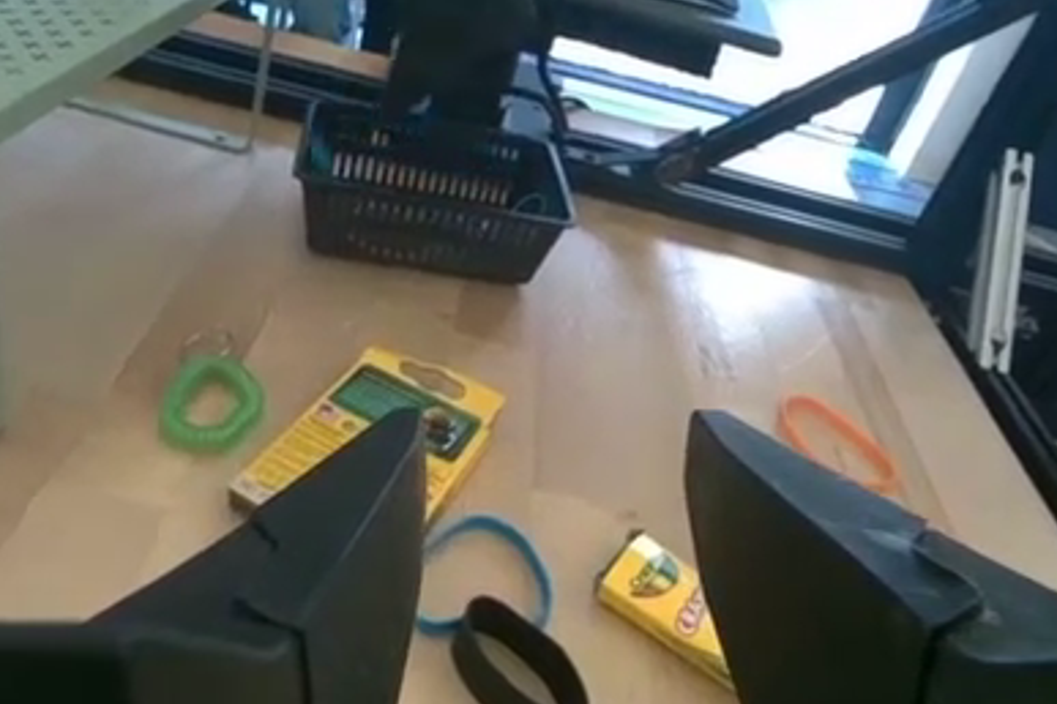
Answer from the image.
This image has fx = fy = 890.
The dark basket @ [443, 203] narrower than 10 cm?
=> No.
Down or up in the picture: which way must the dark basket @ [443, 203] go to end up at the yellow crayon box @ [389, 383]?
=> down
